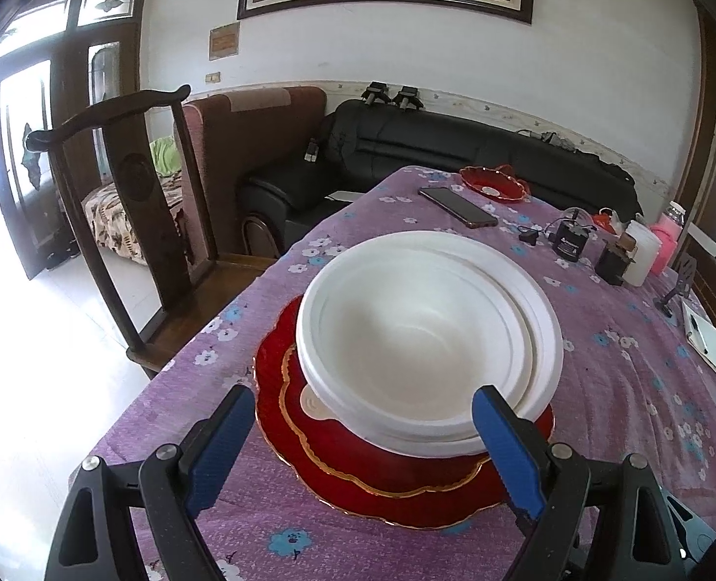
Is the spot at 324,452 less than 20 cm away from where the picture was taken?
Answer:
Yes.
